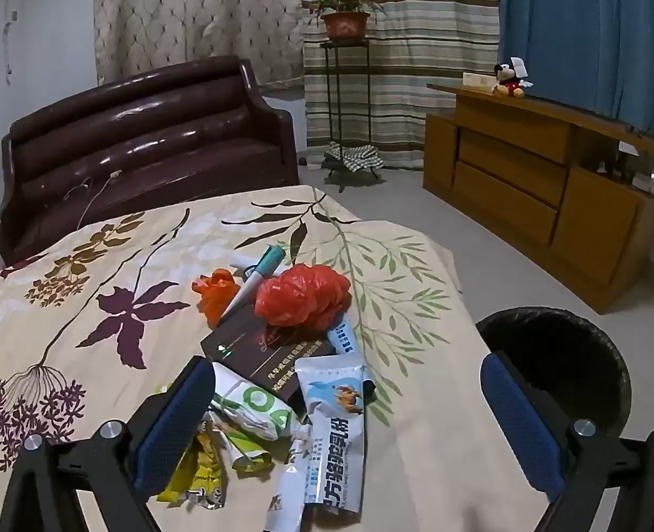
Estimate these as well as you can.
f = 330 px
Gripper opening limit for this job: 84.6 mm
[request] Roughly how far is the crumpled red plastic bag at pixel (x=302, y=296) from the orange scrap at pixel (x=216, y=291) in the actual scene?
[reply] approx. 87 millimeters
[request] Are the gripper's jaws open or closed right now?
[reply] Wide open
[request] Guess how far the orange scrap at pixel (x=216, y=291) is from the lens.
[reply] approx. 262 millimeters
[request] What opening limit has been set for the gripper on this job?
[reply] 84.6 mm
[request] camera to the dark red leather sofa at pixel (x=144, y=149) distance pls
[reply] approx. 1749 millimeters
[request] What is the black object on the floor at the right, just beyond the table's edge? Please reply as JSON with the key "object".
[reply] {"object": "trash bin with a black liner"}
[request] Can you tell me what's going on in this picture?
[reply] A gripper with dark blue pads hovers over a table with a leaf-patterned cloth, where a pile of wrappers, packets and crumpled plastic sits in a living room with a sofa and a wooden cabinet.
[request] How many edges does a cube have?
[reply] 12 edges
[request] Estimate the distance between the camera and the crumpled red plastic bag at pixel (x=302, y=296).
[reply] approx. 219 millimeters
